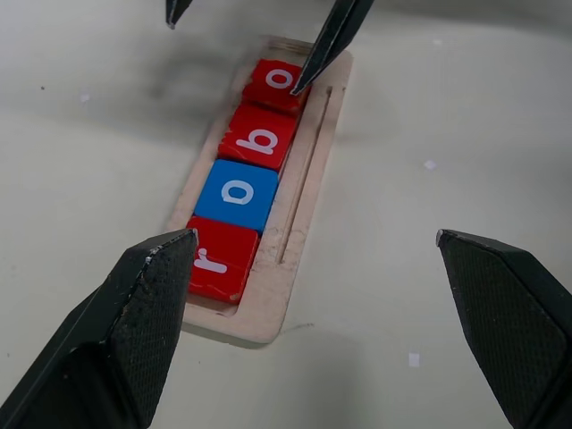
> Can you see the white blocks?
No
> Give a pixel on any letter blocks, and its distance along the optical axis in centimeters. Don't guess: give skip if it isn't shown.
(261, 139), 17.0 centimeters
